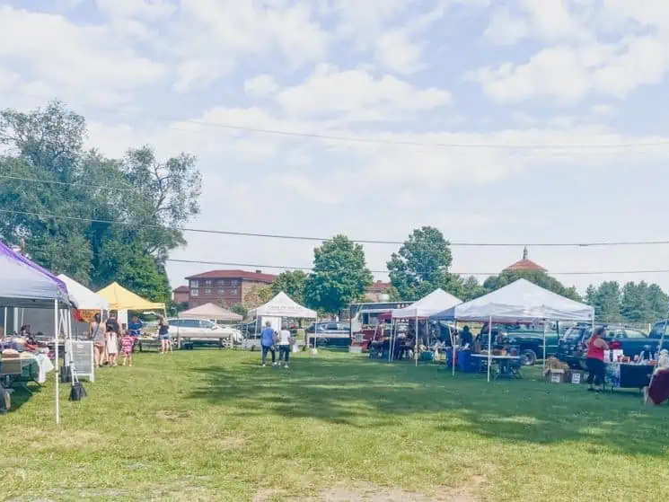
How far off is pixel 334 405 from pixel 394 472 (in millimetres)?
5077

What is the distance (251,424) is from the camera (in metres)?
10.0

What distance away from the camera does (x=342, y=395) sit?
13.7m

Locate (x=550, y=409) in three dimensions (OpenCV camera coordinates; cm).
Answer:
(353, 259, 1194)

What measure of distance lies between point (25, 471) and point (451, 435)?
486cm

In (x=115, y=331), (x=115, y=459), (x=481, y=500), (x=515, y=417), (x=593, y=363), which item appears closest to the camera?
(x=481, y=500)

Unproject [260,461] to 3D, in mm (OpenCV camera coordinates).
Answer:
(-750, 2151, 7643)

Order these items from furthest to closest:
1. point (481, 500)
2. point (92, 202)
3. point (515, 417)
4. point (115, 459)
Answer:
point (92, 202), point (515, 417), point (115, 459), point (481, 500)

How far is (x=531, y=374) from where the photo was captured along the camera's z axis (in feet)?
66.8

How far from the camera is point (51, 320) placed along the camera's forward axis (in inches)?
1150

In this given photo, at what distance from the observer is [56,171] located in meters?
46.5

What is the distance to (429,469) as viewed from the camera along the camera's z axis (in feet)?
24.0

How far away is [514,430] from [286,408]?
374cm

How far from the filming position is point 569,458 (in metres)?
7.83

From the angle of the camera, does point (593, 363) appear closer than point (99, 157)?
Yes

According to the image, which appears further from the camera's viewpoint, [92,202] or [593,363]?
[92,202]

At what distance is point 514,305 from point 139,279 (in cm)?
3472

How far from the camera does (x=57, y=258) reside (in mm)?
43441

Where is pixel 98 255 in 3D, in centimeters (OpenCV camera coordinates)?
(-1462, 28, 4685)

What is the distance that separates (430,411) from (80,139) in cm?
4056

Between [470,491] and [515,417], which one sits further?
[515,417]

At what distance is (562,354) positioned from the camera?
2379cm

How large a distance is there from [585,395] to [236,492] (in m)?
10.0
